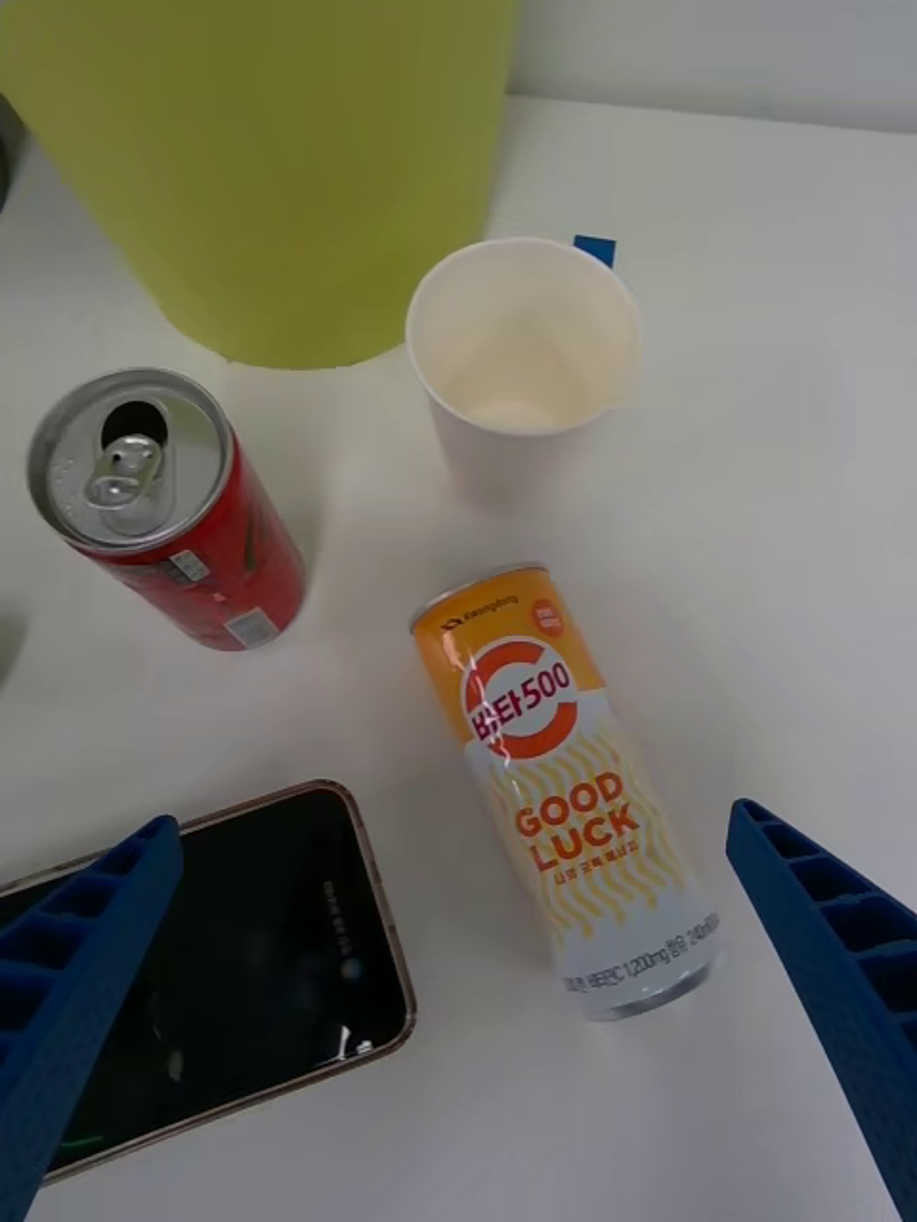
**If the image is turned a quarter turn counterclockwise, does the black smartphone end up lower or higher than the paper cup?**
Lower.

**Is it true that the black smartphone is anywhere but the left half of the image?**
No.

